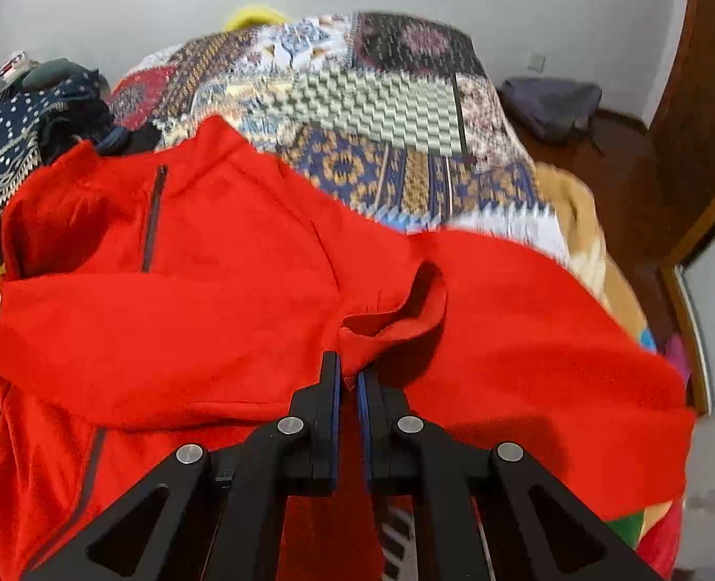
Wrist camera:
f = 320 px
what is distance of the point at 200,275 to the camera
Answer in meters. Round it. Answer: 0.24 meters
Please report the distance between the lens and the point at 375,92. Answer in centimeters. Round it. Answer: 40 centimeters
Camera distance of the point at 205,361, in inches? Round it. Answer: 7 inches
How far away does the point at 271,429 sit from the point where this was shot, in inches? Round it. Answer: 3 inches
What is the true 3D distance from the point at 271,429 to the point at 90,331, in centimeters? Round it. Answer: 23 centimeters
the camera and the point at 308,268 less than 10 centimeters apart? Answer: nope
